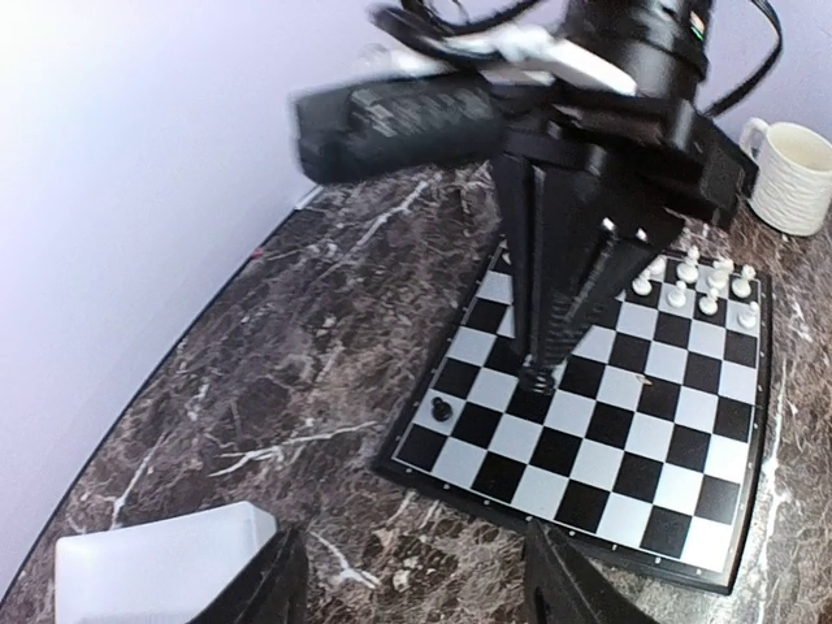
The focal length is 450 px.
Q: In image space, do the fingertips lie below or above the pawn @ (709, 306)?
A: The fingertips appear below the pawn @ (709, 306) in the 2D image.
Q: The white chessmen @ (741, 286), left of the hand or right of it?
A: For the white chessmen @ (741, 286), it's right.
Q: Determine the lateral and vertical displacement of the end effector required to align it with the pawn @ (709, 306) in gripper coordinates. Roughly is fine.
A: Move the gripper 25 cm right and 4 cm down.
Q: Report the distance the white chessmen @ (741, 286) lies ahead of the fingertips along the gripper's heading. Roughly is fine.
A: Something like 24 cm.
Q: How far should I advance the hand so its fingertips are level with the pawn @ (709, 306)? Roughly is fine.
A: 23 cm.
